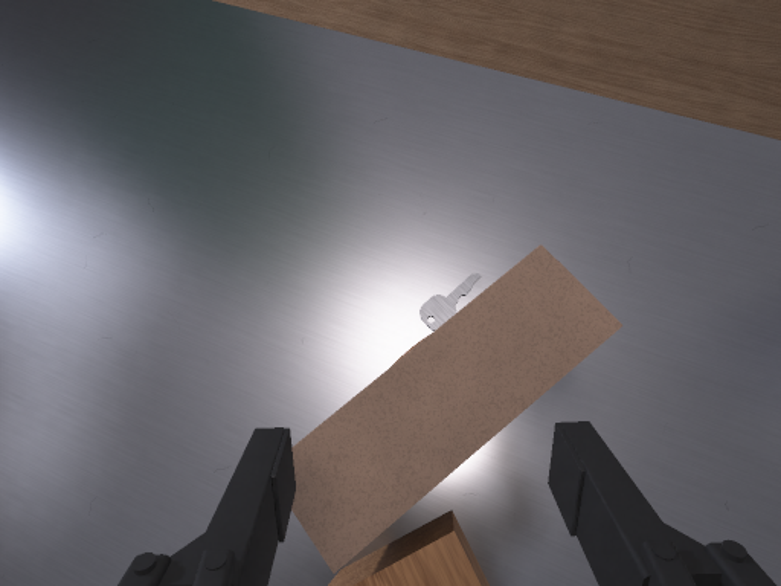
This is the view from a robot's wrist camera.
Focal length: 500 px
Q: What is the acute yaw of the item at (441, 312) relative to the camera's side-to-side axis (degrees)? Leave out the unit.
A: 42
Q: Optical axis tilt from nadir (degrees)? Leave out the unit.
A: 18
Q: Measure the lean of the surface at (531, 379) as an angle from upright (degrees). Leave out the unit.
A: 90
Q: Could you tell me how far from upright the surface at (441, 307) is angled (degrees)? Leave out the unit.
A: 90
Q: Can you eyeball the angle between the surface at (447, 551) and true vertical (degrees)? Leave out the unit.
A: 90
